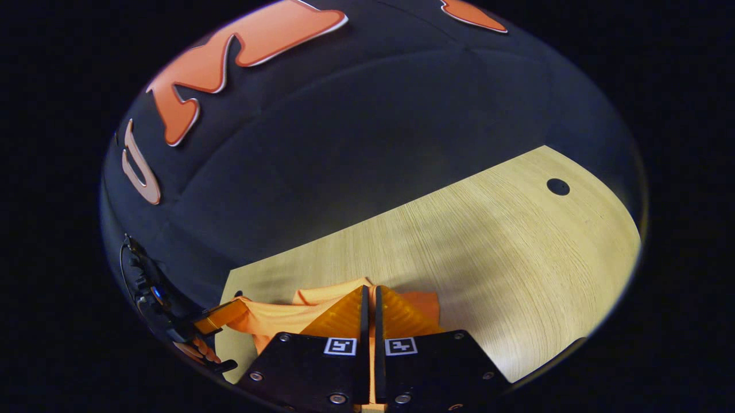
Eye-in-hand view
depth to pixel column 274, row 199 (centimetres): 29.7
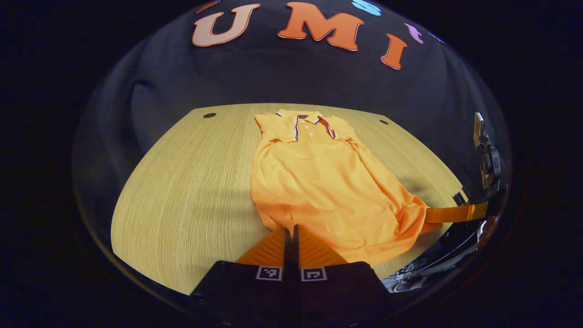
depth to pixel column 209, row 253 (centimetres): 14.9
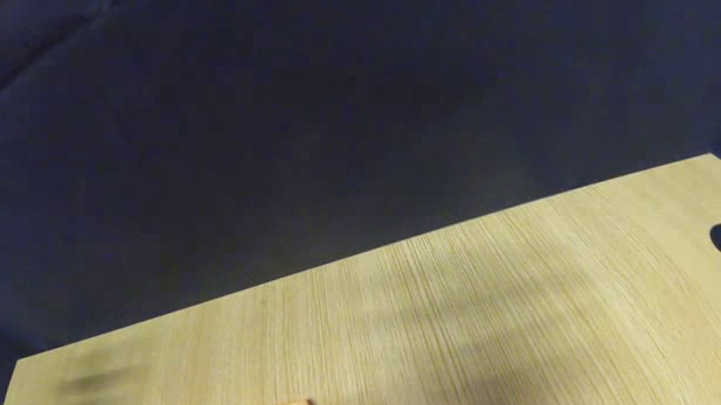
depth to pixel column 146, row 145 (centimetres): 22.1
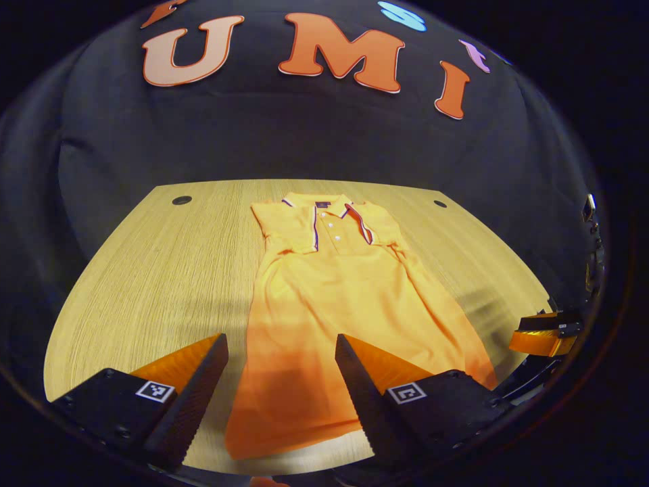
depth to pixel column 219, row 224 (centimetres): 40.7
